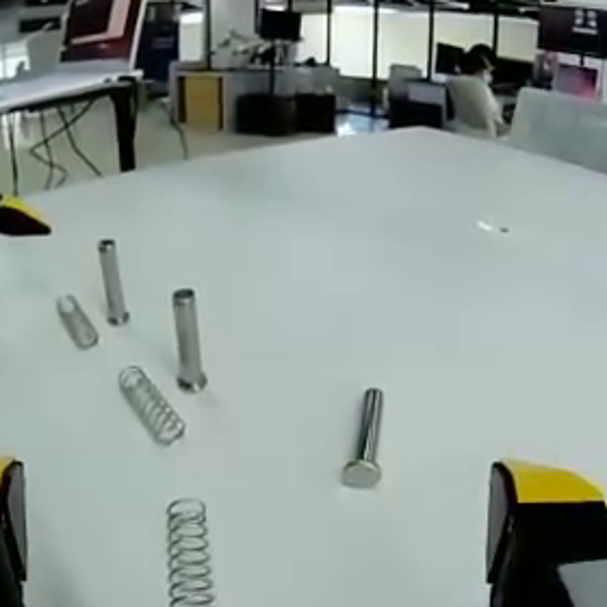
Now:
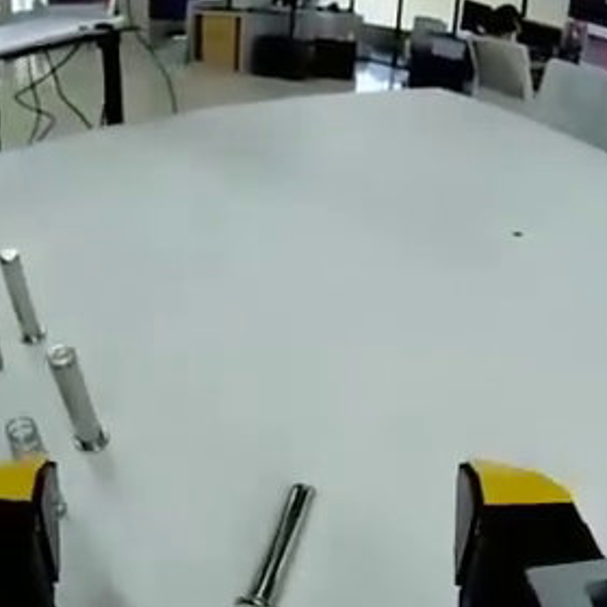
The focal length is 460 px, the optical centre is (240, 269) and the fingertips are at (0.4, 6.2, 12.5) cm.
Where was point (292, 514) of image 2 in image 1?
[371, 408]
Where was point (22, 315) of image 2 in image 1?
[112, 300]
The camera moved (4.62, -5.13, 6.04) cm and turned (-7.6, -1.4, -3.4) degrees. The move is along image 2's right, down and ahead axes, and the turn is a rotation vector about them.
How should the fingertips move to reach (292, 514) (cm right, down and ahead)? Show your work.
In image 1: (371, 408)
Lens distortion: too large to triangulate
Estimated depth: about 16.1 cm
Right of the camera: about 2.1 cm
Down from the camera: about 9.6 cm
From the fingertips = (right, down, depth) - fingertips = (2.1, 9.6, 16.1) - (0.4, 6.2, 12.5) = (1.7, 3.4, 3.6) cm
If I closed now, would that point be between the fingertips? no
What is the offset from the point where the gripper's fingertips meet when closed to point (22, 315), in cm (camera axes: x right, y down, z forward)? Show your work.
In image 1: (112, 300)
Lens distortion: too large to triangulate
Estimated depth: about 24.2 cm
Right of the camera: about -12.5 cm
Down from the camera: about 2.6 cm
From the fingertips = (right, down, depth) - fingertips = (-12.5, 2.6, 24.2) - (0.4, 6.2, 12.5) = (-12.9, -3.6, 11.7) cm
If I closed now, would that point be between the fingertips? no
